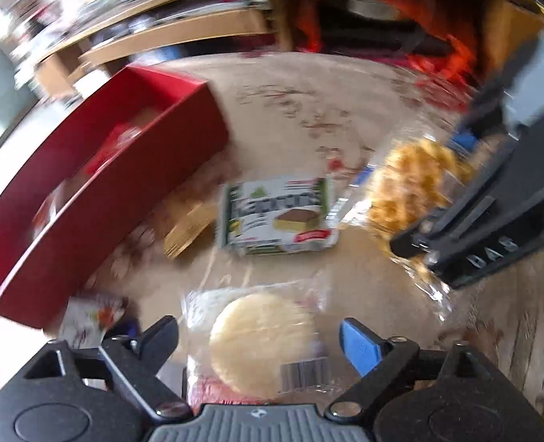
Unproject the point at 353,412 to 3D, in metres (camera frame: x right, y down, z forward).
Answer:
(0.019, 0.043, 0.055)

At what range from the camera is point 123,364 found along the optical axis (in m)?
0.07

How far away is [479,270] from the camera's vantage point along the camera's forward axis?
85 millimetres

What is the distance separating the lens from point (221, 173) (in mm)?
258

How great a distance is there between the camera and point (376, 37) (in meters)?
0.47

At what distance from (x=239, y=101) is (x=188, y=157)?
105 mm

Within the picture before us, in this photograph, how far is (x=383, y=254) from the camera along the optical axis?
0.19 metres

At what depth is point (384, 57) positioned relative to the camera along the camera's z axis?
0.48 m

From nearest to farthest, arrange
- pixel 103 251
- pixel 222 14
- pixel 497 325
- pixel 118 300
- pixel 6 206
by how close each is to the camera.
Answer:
pixel 497 325 → pixel 118 300 → pixel 103 251 → pixel 6 206 → pixel 222 14

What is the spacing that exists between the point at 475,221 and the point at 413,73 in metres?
0.28

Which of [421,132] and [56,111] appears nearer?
[421,132]

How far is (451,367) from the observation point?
6.8cm

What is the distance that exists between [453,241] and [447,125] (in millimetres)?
204

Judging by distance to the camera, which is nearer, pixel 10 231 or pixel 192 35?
pixel 10 231

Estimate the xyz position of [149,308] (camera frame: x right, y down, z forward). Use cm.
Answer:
(-9.3, 6.5, 20.4)

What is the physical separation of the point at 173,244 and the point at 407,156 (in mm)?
173

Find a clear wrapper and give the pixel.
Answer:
[256, 342]

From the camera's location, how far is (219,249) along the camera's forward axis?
0.22 metres
